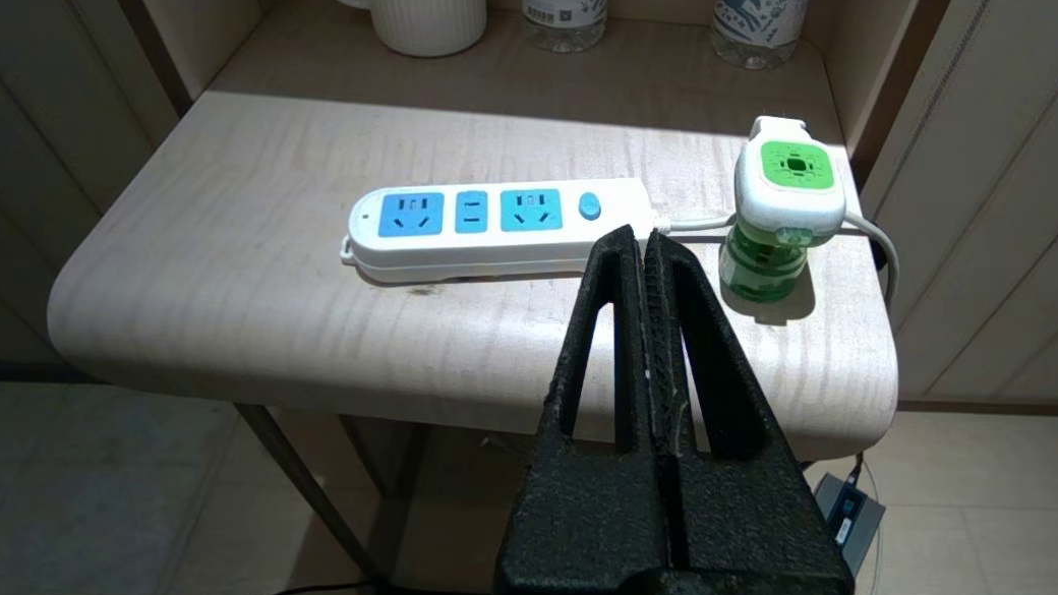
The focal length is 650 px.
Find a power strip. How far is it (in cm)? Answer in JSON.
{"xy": [454, 231], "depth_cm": 36.7}
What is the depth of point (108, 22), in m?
0.631
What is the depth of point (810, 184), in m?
0.309
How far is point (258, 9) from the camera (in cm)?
54.8
